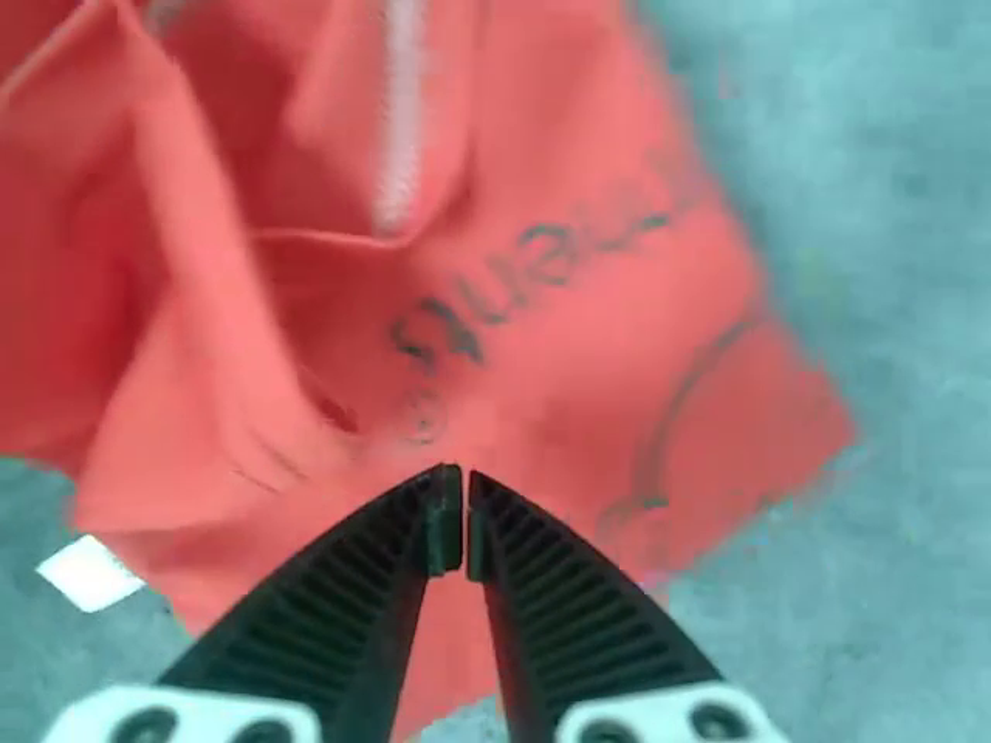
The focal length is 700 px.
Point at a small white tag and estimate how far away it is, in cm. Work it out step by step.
Pixel: (90, 573)
Opposite edges: (60, 549), (117, 602)
Span in pixels = sqrt((117 - 60)**2 + (602 - 549)**2) = 78 px
True span ~ 2.0 cm
Depth = focal length * true span / span in pixels = 700 * 2.0 / 78 = 17.9 cm
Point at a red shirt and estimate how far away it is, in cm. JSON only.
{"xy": [511, 296], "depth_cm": 16.2}
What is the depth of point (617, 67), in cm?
14.6
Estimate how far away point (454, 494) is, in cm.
12.3
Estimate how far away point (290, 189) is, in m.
0.145
